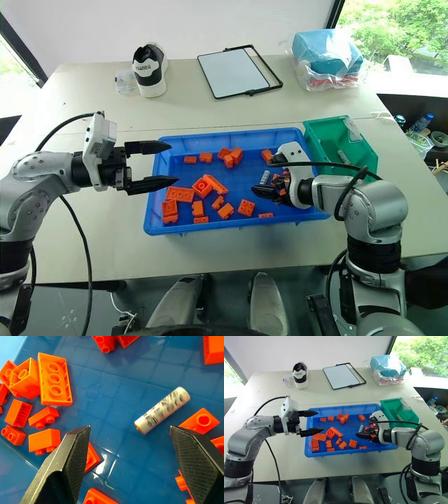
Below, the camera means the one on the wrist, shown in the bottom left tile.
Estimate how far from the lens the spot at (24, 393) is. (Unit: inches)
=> 6.9in
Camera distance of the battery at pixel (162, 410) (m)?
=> 0.118m
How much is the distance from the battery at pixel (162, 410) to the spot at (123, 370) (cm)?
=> 6.7cm
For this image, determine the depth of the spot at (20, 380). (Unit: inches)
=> 6.2in
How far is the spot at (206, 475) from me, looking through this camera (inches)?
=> 2.5in
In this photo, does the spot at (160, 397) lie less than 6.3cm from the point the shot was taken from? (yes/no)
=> No
